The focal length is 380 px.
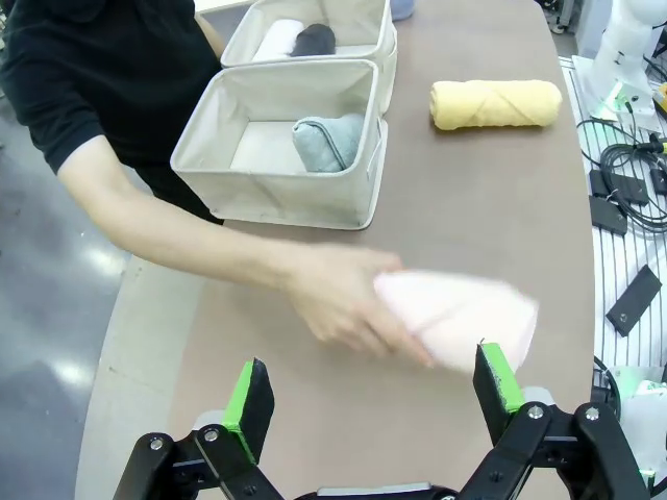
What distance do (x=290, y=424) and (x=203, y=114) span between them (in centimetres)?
49.1

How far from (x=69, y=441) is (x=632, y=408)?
219.0 centimetres

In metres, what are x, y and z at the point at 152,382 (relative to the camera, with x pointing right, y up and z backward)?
(-0.774, -0.557, -1.445)

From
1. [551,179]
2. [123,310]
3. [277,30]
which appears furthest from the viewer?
[123,310]

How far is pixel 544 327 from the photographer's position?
45.4 centimetres

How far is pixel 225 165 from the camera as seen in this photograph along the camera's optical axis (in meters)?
0.637

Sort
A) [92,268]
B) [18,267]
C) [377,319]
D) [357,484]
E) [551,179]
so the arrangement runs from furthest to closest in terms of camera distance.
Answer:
[18,267] → [92,268] → [551,179] → [357,484] → [377,319]

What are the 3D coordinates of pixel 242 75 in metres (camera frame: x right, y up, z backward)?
(-0.151, 0.305, -0.580)

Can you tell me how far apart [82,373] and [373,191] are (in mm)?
1778

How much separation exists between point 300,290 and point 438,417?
249mm

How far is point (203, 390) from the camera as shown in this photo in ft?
1.675

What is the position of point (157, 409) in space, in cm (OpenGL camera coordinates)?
(-73.7, -66.1, -139.3)

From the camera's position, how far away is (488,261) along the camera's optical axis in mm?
506

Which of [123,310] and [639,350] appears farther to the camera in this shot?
[123,310]

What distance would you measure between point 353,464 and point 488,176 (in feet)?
1.536

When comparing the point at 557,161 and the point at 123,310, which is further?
the point at 123,310

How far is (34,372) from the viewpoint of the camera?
1607 millimetres

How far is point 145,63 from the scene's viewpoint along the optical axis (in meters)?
0.506

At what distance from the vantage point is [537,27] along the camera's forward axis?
26.59 inches

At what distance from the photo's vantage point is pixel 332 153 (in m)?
0.449

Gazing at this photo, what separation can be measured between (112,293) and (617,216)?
6.612 feet

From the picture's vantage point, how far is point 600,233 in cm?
61.9

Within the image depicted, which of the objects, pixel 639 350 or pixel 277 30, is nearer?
pixel 639 350
